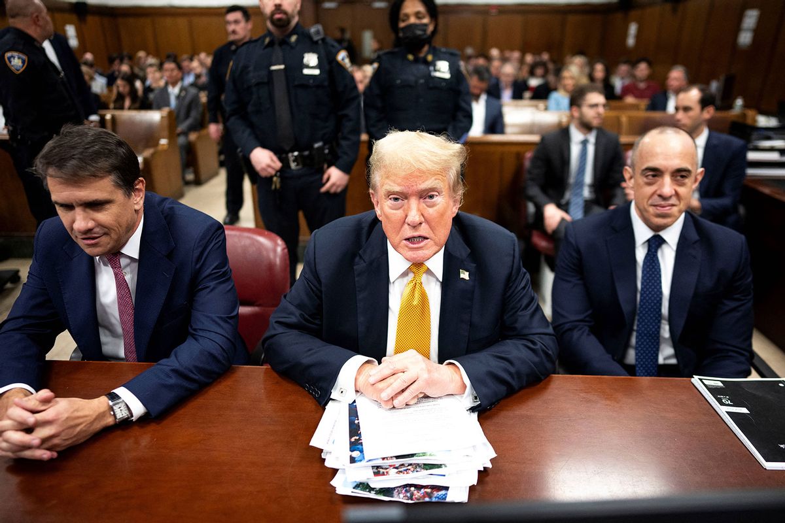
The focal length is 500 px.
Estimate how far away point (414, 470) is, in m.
1.011
